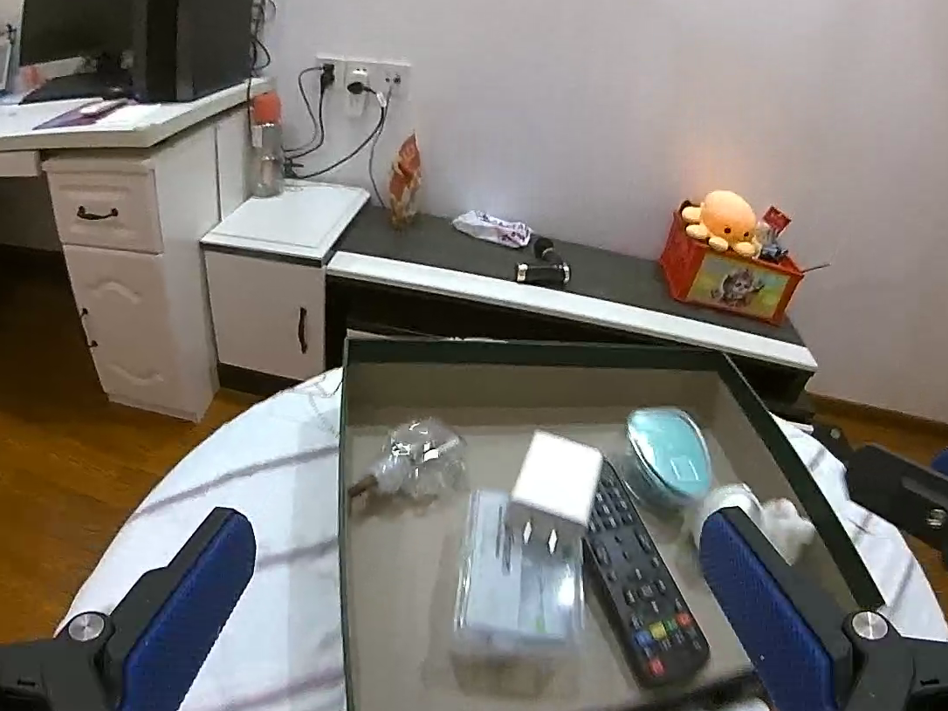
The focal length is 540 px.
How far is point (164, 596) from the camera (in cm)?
7.3
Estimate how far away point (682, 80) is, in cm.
112.8
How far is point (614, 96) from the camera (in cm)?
117.6
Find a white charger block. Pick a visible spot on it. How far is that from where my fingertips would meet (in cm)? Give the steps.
Where the fingertips would meet: at (471, 496), depth ≈ 13.1 cm
White charger block: at (555, 488), depth ≈ 25.3 cm
Ahead = object depth - fingertip depth = 25.3 - 13.1 = 12.2 cm
Right of the fingertips ≈ 4.0 cm
Down from the fingertips ≈ 2.9 cm
Straight-line distance = sqrt(ahead^2 + right^2 + down^2) = sqrt(12.2^2 + 4.0^2 + 2.9^2) = 13.2 cm
